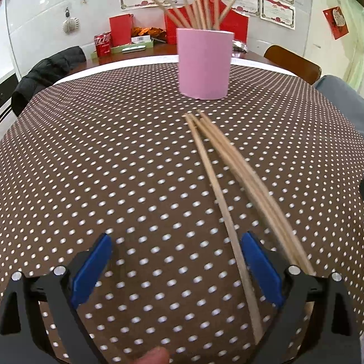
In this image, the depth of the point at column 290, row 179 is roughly 150 mm.
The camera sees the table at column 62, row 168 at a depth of 155 mm.
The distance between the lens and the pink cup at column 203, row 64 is 191 mm.
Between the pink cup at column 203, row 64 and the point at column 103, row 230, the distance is 226 mm.
